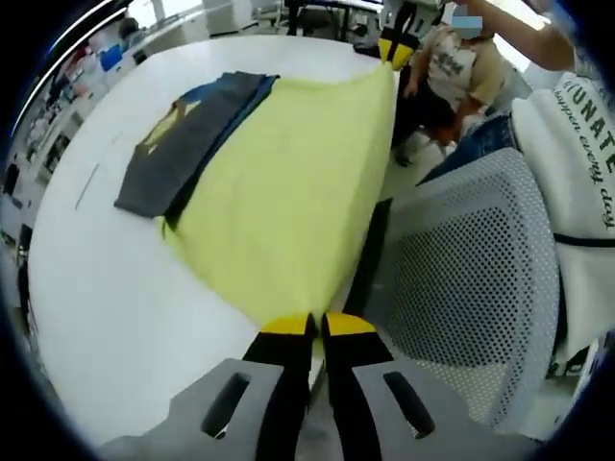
[INFO] depth of the pale yellow garment at [288, 181]: 20.8 cm
[INFO] lens-to-pixel [264, 159] distance: 23.2 cm
[INFO] distance from camera to pixel [228, 310]: 18.0 cm
[INFO] pixel [186, 125] depth estimate: 24.6 cm
[INFO] camera-to-pixel [270, 329] distance: 8.6 cm
